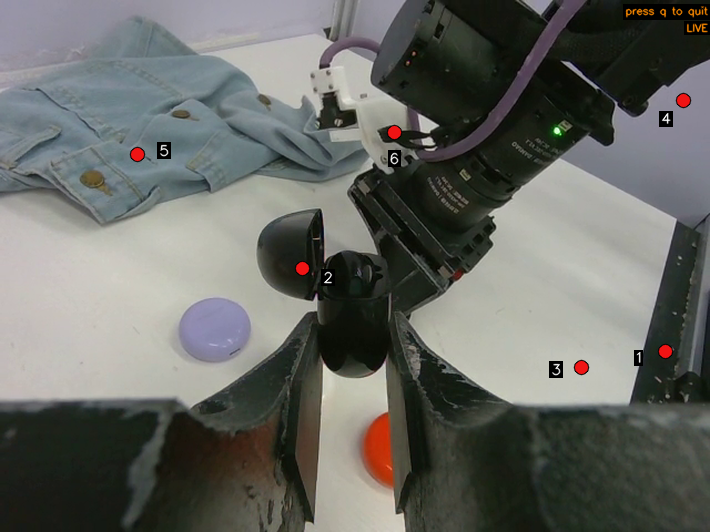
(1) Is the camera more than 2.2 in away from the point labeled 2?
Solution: yes
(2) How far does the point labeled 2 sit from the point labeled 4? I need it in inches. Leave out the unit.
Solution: 28.4
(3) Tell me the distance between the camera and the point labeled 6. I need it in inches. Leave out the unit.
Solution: 11.1
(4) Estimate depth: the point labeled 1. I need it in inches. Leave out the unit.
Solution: 16.8
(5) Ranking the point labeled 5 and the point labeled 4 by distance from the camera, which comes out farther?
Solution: point labeled 4
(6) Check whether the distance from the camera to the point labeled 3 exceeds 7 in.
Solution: yes
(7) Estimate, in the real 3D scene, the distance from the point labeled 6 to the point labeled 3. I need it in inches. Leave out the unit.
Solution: 10.4
